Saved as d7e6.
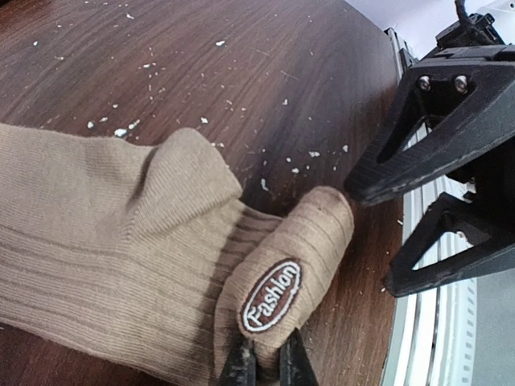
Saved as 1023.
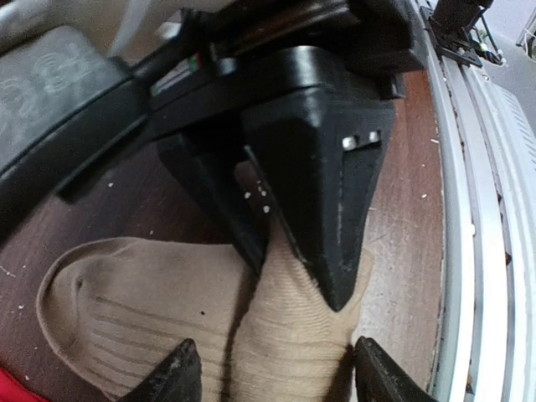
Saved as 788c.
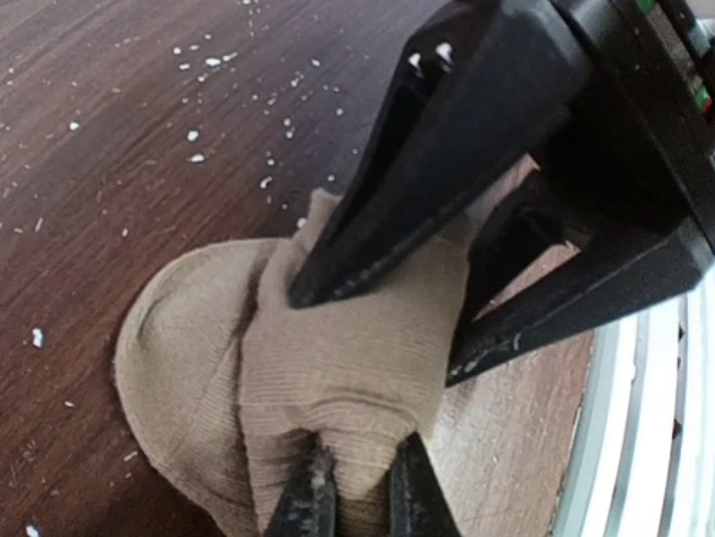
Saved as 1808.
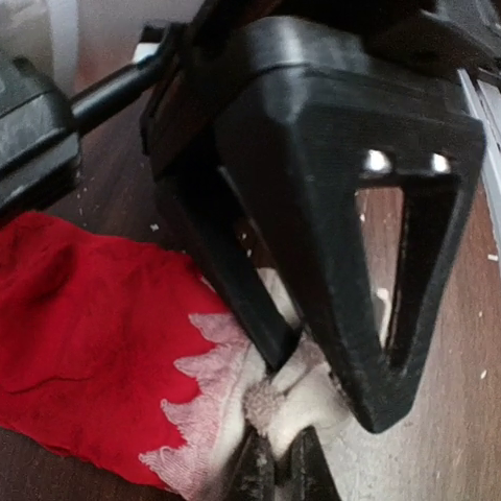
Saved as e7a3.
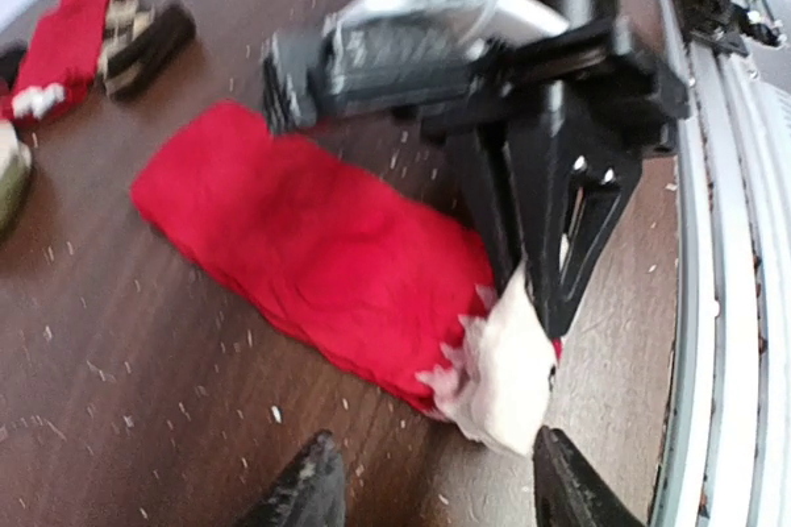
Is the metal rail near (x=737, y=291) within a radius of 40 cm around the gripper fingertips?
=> yes
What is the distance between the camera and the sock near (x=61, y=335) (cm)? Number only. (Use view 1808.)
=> 10
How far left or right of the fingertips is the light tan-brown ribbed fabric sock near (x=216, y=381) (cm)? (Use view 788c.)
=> left by 3
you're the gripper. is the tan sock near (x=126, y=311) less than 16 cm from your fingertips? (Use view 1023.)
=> yes
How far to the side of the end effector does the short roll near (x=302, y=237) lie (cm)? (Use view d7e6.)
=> right by 1
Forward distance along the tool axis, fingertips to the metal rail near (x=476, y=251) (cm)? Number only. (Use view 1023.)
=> 6
